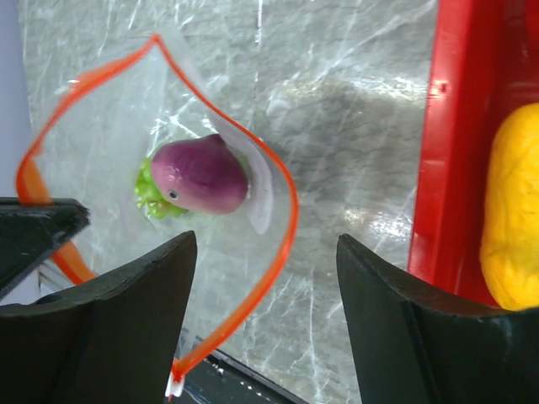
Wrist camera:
Estimate the left/right move needed to align the gripper with the yellow fruit. I need it in inches.
=> 5.0 inches right
In the direction the gripper is pointing, how far off is the yellow fruit in inches?
=> ~0.4 inches
The gripper tips — how far from the red tray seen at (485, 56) in inches?
=> ~6.0 inches
